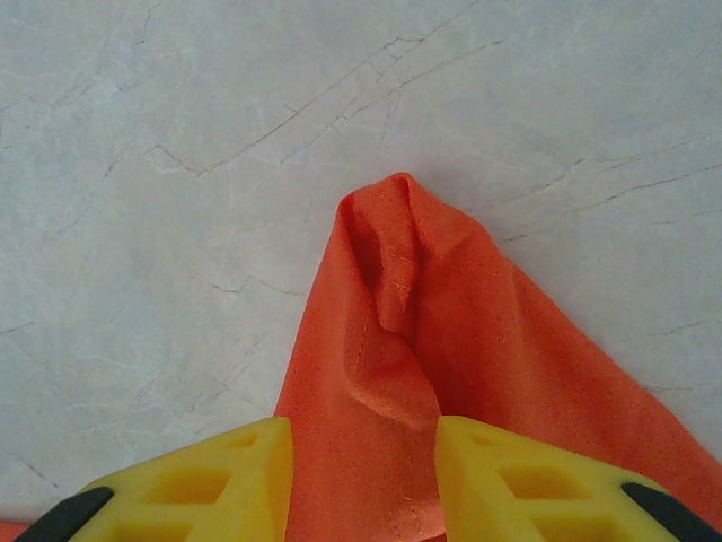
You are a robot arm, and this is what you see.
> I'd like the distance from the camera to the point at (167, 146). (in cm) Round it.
In camera coordinates, the point at (167, 146) has a depth of 14 cm.
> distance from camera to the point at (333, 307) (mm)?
The distance between the lens and the point at (333, 307) is 117 mm.
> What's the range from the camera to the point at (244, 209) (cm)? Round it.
The distance between the lens and the point at (244, 209) is 14 cm.
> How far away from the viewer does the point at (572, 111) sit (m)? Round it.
The camera is separated from the point at (572, 111) by 0.11 m.
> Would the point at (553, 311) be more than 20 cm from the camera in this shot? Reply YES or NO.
NO
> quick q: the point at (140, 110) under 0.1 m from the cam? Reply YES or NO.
NO
